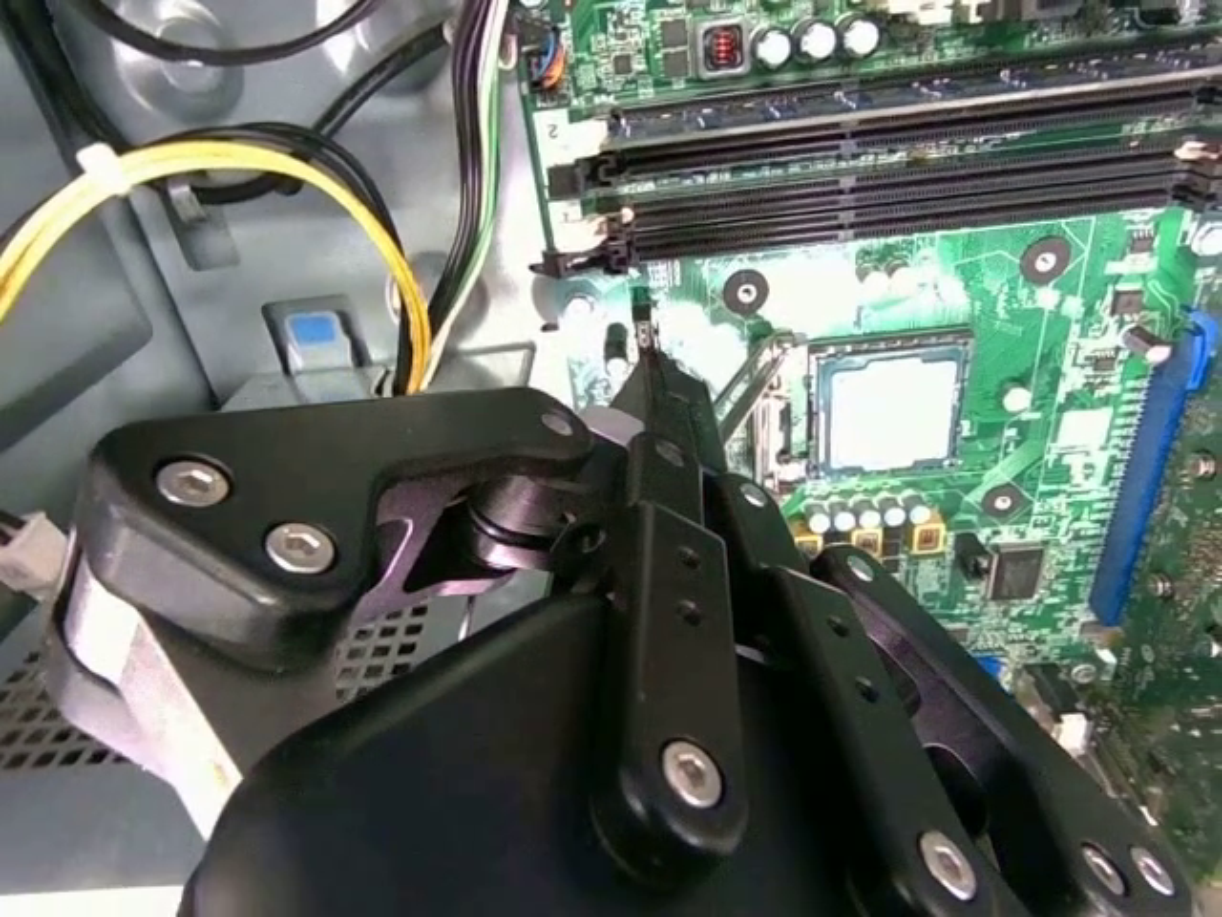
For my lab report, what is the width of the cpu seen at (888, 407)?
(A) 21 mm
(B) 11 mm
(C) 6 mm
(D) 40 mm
D
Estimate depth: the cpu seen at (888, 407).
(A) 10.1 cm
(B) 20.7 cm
B
